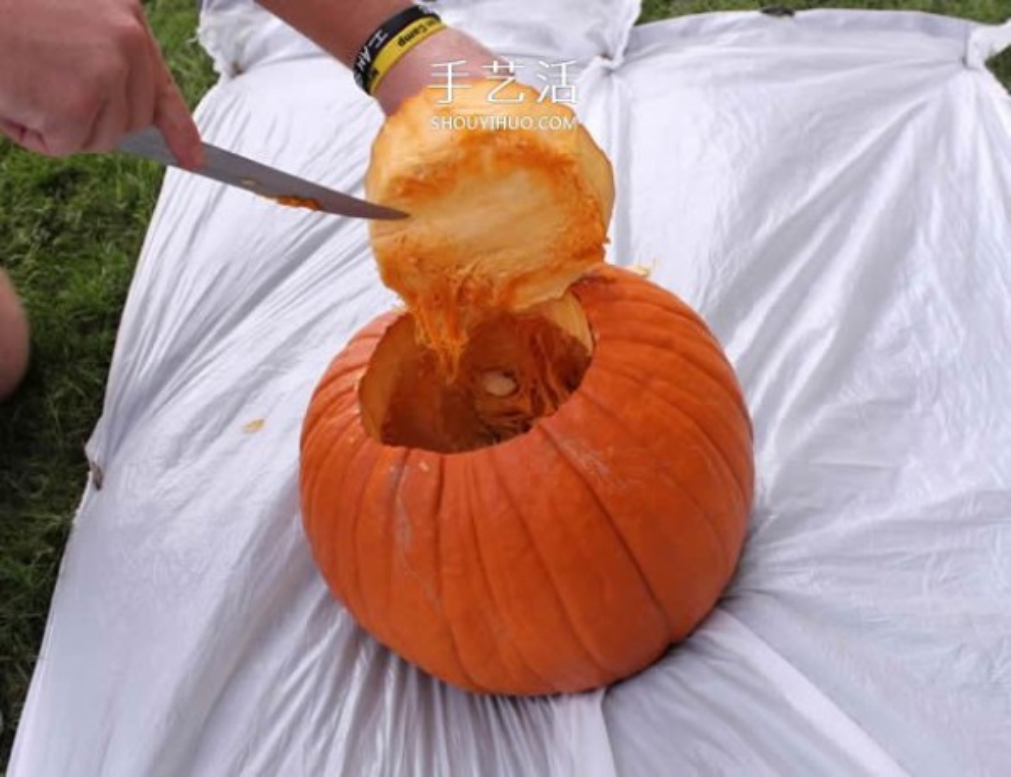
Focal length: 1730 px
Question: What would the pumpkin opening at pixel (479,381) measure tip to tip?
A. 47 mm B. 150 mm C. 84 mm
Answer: B

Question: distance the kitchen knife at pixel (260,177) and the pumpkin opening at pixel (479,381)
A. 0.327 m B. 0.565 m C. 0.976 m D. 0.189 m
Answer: D

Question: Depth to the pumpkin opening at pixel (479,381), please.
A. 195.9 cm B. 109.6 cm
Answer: B

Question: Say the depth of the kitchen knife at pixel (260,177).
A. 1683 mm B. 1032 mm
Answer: B

